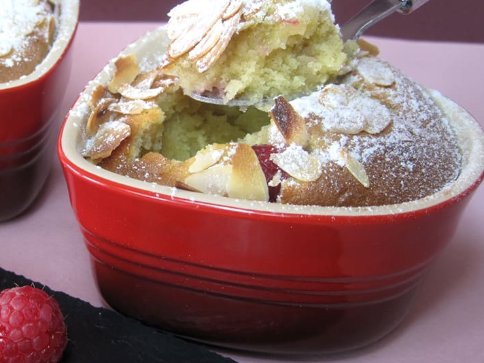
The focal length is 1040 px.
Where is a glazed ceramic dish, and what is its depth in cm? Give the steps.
Pixel: (260, 250)
Edge pixels: (84, 234), (427, 263)
Apparent span = √((427 - 84)² + (263 - 234)²) = 344 px
Actual span ≈ 8.0 cm
Distance = focal length · actual span / apparent span = 1040 · 8.0 / 344 = 24.2 cm
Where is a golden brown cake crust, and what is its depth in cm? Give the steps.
Pixel: (304, 139)
Edge pixels: (85, 136), (458, 149)
Apparent span = √((458 - 85)² + (149 - 136)²) = 373 px
Actual span ≈ 8.8 cm
Distance = focal length · actual span / apparent span = 1040 · 8.8 / 373 = 24.5 cm
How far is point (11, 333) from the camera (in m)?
0.242
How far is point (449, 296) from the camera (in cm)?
27.8
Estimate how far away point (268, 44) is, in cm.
25.2
